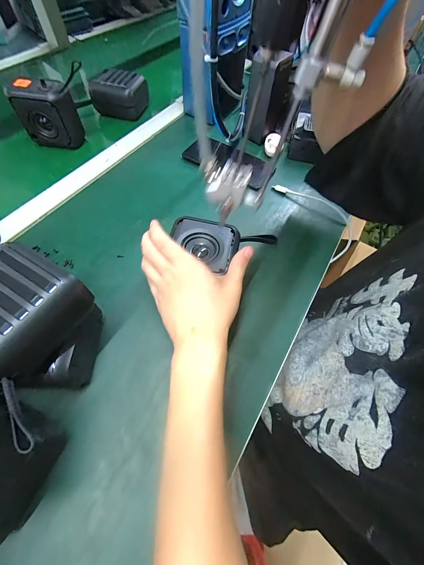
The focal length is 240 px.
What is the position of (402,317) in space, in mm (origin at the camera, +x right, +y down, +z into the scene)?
(163, 30, 208)

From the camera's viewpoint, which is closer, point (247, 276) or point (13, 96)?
point (247, 276)

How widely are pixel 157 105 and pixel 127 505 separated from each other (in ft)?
3.217

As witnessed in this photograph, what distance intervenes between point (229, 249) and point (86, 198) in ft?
0.851

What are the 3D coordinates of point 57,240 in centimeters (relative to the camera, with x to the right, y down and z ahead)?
(-22.1, -6.1, 34.8)

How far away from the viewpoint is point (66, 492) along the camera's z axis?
218mm

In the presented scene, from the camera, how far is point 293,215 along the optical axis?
40.4 centimetres

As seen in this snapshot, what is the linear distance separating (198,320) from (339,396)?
6.21 inches

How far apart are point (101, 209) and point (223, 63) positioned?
33.3 centimetres

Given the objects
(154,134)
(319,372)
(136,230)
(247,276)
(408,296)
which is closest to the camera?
(408,296)

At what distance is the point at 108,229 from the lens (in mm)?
361

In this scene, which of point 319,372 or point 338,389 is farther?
point 319,372

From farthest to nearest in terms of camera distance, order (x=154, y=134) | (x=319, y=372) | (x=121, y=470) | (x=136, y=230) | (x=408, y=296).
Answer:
(x=154, y=134), (x=136, y=230), (x=319, y=372), (x=121, y=470), (x=408, y=296)

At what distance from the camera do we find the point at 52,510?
0.696ft

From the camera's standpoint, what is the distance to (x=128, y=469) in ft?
0.755

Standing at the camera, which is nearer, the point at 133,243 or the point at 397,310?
the point at 397,310

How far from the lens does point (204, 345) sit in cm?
21.7

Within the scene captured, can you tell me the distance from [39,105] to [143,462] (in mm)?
520

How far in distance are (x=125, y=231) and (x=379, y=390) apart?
35.3 cm

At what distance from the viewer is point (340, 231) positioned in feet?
1.267

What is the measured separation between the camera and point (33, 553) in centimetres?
20.1

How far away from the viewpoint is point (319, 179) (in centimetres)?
33.1

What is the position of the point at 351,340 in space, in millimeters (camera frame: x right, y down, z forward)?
(142, 60, 248)
